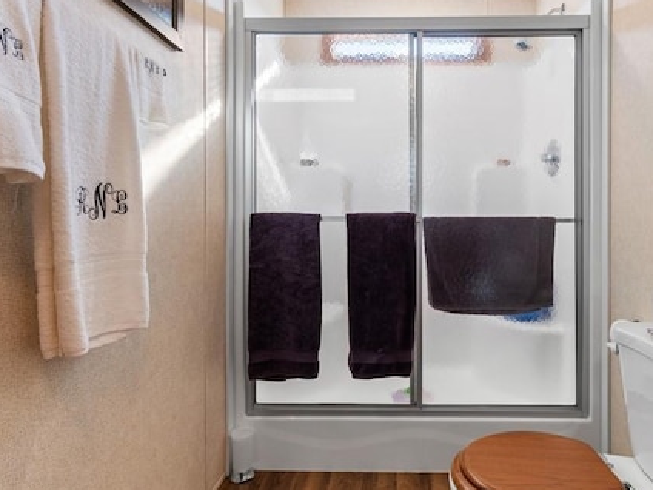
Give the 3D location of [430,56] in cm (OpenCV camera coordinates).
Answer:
(43, -78, 183)

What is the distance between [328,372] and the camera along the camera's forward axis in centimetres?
200

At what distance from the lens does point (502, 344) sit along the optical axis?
1.87m

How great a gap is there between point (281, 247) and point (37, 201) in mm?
1083

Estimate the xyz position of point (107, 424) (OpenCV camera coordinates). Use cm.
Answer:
(-49, 40, 114)

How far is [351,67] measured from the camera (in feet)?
6.16

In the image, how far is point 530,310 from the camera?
1.79 metres

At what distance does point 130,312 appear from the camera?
98cm

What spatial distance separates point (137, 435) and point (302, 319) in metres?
0.73

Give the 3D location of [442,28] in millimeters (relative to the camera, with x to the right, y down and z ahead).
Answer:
(477, -883, 1790)

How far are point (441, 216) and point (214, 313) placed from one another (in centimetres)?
96

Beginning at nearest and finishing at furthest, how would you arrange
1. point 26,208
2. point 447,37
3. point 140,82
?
point 26,208, point 140,82, point 447,37

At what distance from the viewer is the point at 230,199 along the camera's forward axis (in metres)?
1.90

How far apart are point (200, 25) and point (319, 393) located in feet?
4.89

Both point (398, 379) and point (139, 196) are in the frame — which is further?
point (398, 379)

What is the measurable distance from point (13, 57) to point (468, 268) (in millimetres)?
1528

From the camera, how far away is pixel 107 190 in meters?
0.93

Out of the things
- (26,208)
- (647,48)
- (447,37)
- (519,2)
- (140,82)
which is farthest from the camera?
(519,2)

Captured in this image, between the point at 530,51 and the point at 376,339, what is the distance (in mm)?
1335

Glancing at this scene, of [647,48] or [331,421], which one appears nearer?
[647,48]

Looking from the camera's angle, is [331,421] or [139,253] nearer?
[139,253]

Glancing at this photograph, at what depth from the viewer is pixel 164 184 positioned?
1376 millimetres

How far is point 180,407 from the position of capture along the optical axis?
1527 millimetres
